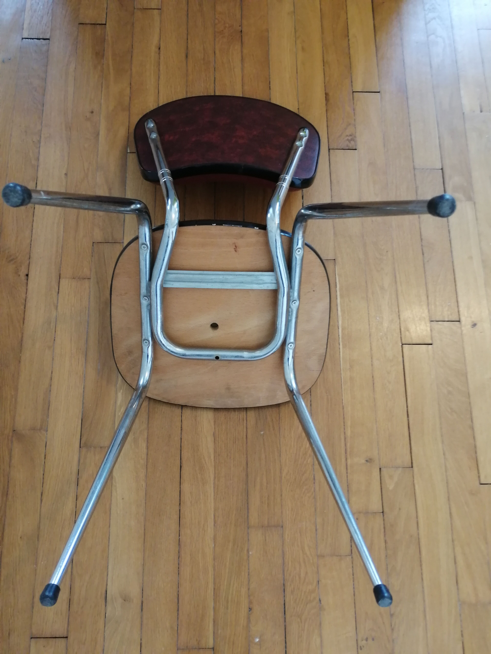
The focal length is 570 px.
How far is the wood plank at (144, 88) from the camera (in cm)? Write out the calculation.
Endpoints: (140, 9), (134, 151)
Actual size ≈ 33.3 cm
Size in the image = sqrt((140 - 134)^2 + (151 - 9)^2) = 142 px
Depth = focal length * actual size / size in the image = 570 * 33.3 / 142 = 133.7 cm
